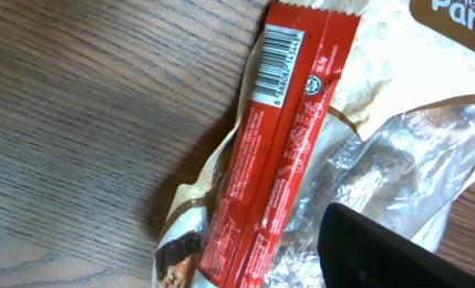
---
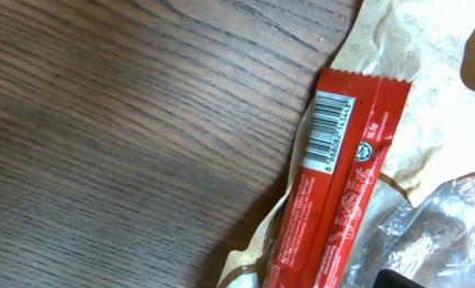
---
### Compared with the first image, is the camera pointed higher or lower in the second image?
higher

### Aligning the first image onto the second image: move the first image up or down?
down

